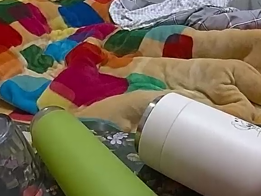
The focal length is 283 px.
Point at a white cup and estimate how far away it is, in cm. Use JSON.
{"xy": [211, 151], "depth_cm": 23.7}
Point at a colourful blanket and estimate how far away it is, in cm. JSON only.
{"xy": [138, 60], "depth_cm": 69.0}
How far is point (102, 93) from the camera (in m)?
0.606
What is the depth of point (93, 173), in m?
0.242
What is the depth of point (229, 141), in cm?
23.3
